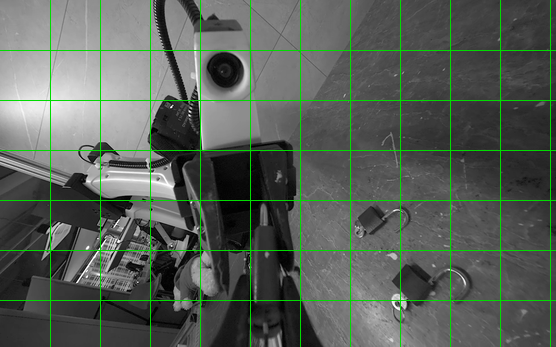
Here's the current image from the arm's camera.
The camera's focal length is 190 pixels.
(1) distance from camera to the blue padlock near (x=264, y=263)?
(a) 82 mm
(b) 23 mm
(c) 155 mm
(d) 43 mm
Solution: a
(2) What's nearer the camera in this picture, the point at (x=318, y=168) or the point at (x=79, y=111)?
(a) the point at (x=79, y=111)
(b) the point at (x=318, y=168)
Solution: b
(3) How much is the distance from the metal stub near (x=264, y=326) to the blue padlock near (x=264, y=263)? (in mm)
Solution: 21 mm
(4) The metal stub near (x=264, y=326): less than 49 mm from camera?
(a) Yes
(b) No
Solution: b
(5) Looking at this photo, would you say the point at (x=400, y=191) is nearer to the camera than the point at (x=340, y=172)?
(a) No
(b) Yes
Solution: b
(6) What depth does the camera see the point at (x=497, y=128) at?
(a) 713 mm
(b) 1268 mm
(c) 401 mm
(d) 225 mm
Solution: d
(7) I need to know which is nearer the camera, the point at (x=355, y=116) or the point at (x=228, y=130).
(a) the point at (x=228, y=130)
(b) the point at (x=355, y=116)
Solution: a
